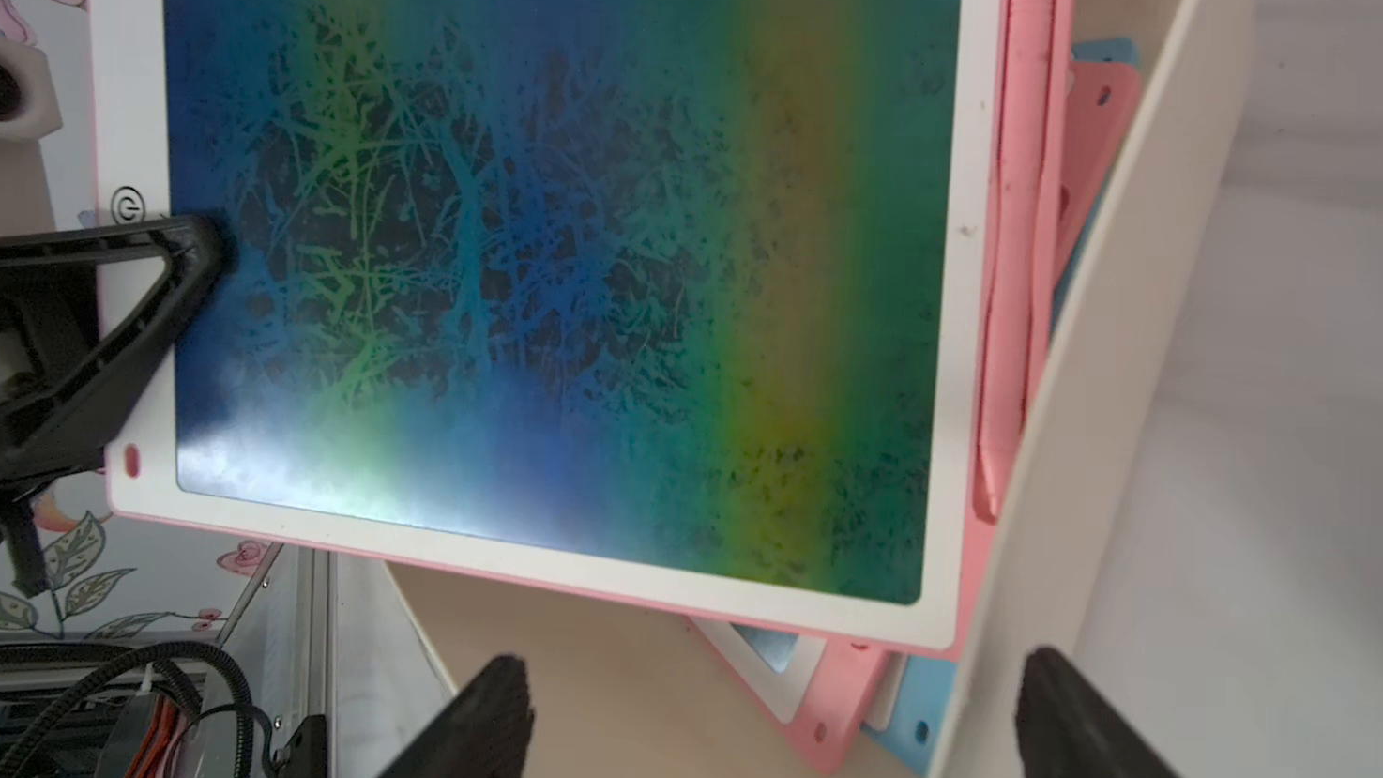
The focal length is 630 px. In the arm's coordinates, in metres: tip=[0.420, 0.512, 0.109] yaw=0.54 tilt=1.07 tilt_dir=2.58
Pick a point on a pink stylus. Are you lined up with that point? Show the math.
Pink stylus: pixel (1021, 225)
Going straight down, the gripper lands at: (991, 689)
Error right in the picture: about 0.038 m
Error up in the picture: about 0.083 m
Picture right, in the arm's axes = (cos(yaw), sin(yaw)) = (cos(0.54), sin(0.54)) = (0.858, 0.514)
Picture up, in the arm's axes = (-sin(yaw), cos(yaw)) = (-0.514, 0.858)
Move = error right * picture right + error up * picture up = 0.038 * (0.858, 0.514) + 0.083 * (-0.514, 0.858) = (-0.010, 0.091) m
New position = tip + move = (0.420, 0.512) + (-0.010, 0.091) = (0.410, 0.603) m
Distance to move = sqrt((-0.010)^2 + 0.091^2) = 0.092 m
Lined up (within 0.02 m)? 0.092 >= 0.02, so no
